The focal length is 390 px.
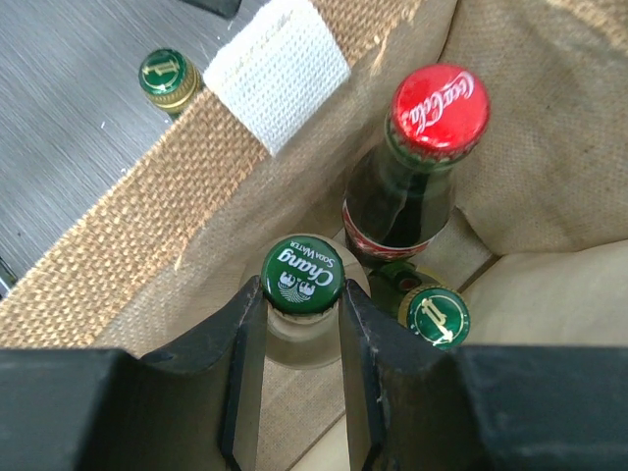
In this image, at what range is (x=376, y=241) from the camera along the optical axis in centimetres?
19.9

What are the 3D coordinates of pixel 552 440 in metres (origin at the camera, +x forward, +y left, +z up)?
(0.030, -0.019, -0.015)

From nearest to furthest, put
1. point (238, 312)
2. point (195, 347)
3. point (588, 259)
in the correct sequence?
point (195, 347), point (238, 312), point (588, 259)

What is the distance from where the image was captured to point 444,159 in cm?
11.0

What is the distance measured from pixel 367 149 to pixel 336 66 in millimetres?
65

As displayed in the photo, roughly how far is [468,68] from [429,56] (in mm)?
27

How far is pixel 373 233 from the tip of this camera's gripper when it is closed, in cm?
5.9

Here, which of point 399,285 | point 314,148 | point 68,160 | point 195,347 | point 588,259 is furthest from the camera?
point 68,160

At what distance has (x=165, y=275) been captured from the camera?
13.3 centimetres

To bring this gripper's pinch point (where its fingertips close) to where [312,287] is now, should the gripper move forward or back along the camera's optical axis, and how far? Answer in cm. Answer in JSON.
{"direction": "back", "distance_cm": 2.7}

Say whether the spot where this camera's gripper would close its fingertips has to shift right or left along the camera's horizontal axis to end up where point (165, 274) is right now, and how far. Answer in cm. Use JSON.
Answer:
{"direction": "left", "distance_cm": 4.7}

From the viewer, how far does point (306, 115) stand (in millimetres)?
128

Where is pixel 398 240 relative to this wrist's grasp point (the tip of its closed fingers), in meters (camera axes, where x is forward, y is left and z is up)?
(0.041, -0.047, 0.017)

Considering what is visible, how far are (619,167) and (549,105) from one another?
1.49 inches

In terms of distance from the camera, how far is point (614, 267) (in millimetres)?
164

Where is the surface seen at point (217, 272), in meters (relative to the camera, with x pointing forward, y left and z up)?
(0.159, 0.038, -0.013)

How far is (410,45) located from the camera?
0.469 ft

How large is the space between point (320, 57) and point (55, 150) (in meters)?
0.388

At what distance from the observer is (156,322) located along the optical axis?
0.147 metres

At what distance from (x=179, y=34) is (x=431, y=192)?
0.364 meters

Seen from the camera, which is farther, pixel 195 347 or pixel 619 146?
pixel 619 146

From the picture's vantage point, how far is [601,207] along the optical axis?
177 mm

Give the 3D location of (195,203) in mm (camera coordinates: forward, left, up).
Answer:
(125, 36, 12)

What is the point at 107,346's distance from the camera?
13.7 centimetres

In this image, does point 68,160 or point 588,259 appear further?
point 68,160

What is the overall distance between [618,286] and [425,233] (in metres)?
0.080

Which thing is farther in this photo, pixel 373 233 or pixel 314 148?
pixel 373 233
